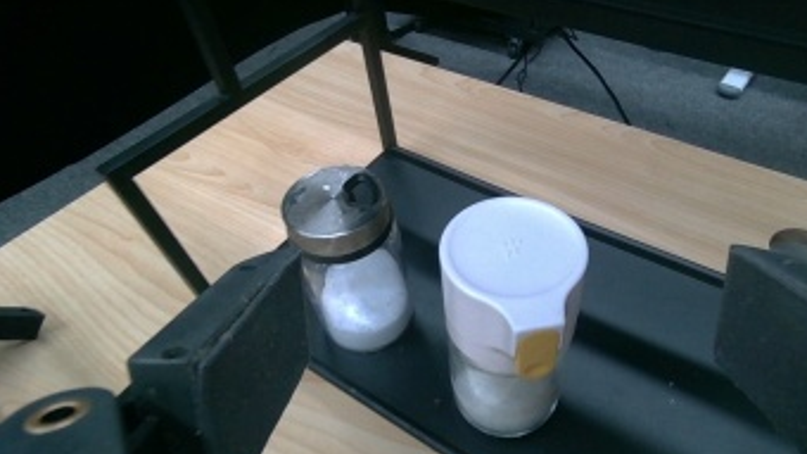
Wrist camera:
Prompt: If a caption for this image read 'the white-capped jar is on the left, the metal lid is on the right', would the caption contain an error?
Response: Yes

Prompt: If I tell a helper to swap the white-capped jar with the metal lid, in which direction would they carry the metal lid across the image, right or left?
Response: Right

